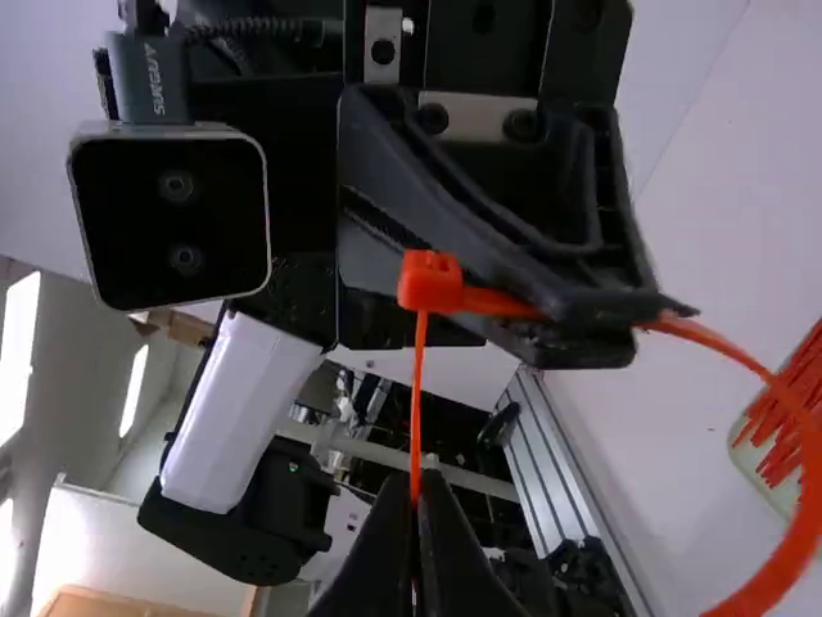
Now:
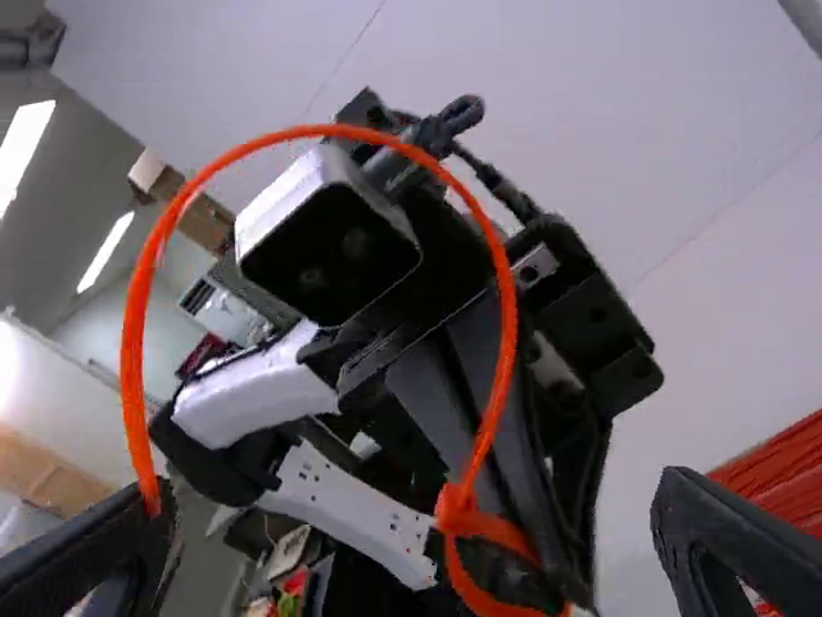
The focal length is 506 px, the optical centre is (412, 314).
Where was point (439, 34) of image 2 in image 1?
hidden
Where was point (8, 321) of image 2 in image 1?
[64, 489]
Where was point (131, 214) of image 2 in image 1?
[145, 347]
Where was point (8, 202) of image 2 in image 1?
[28, 377]
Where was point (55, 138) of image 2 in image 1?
[53, 304]
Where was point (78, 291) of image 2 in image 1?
[121, 435]
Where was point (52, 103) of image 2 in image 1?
[39, 274]
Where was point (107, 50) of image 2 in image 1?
[32, 212]
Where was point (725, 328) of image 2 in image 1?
[714, 252]
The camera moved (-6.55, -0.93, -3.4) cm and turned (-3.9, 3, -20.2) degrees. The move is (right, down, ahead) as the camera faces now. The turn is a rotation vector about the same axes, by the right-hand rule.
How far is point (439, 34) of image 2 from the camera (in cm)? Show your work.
In image 1: hidden, so can't triangulate
Depth by eye ≈ 72.3 cm
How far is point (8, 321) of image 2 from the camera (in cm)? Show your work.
In image 1: (64, 489)
Lens distortion: small
Without the rotation = (64, 489) rotated by (3.9, -3, 20.2) degrees = (-6, 320)
Shift in x = -6 − 8 = -14 px
Pixels from centre = -6 − 412 = -418 px
Depth = (focal length × move right − pixels from centre × move ahead) / shift = (506 × (-6.55) − (-418) × (-3.4)) / (-14) = (-3314.3 − 1421.2) / (-14) = -4735.5 / (-14) = 338.2 cm
